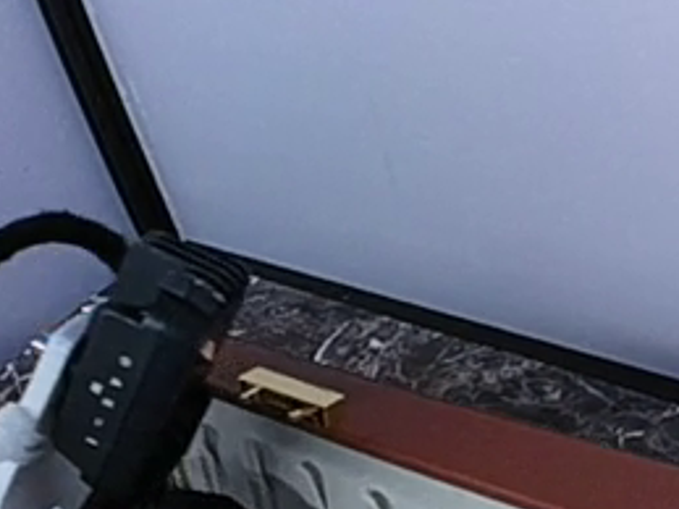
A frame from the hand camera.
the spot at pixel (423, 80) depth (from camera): 0.545 m
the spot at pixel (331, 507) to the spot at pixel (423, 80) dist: 0.347 m
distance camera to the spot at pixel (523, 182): 0.533 m
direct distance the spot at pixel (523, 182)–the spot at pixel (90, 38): 0.463 m
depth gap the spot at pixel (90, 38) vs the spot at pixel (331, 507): 0.549 m
